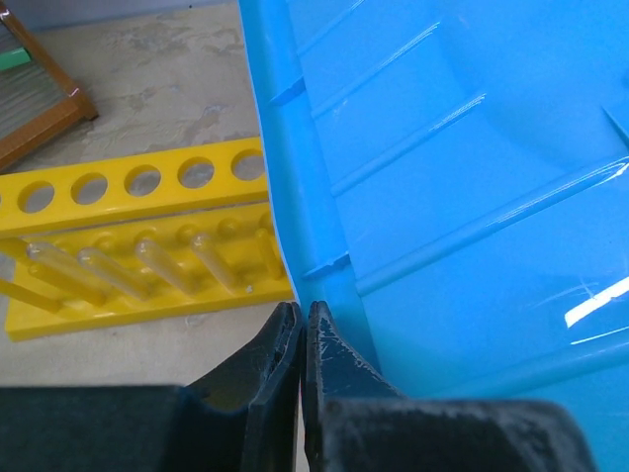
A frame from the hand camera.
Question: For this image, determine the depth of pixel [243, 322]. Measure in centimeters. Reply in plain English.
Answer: The camera is separated from pixel [243, 322] by 30.5cm.

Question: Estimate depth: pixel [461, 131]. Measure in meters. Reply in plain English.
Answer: From where the picture was taken, pixel [461, 131] is about 0.138m away.

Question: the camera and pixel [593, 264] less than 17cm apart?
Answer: yes

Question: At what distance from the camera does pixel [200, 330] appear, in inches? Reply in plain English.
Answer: From the viewpoint of this photo, pixel [200, 330] is 12.0in away.

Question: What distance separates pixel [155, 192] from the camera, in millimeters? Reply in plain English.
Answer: Pixel [155, 192] has a depth from the camera of 248mm.

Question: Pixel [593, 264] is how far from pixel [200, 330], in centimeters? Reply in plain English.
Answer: Pixel [200, 330] and pixel [593, 264] sit about 25.8cm from each other.

